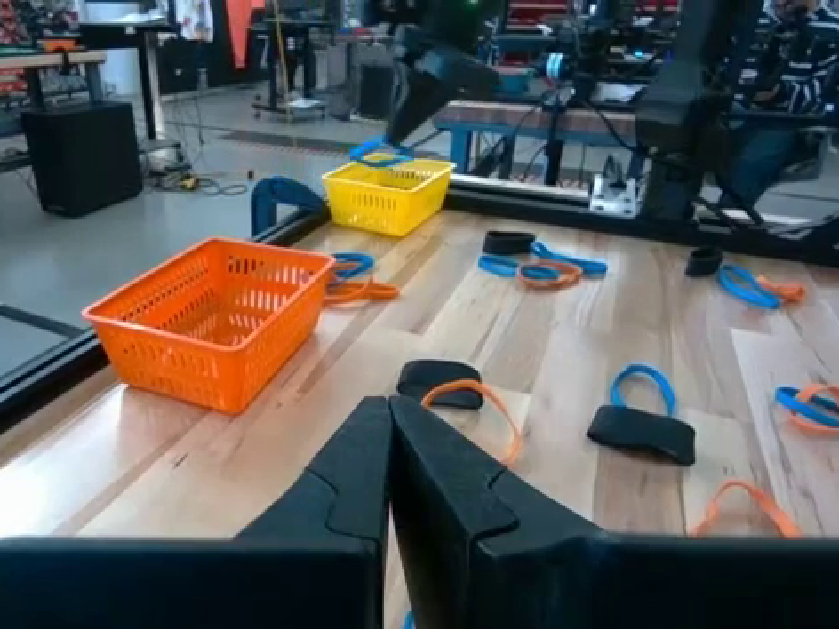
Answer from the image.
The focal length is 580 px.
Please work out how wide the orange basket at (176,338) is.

12.9 centimeters.

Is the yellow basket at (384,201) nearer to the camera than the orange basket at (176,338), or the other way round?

The orange basket.

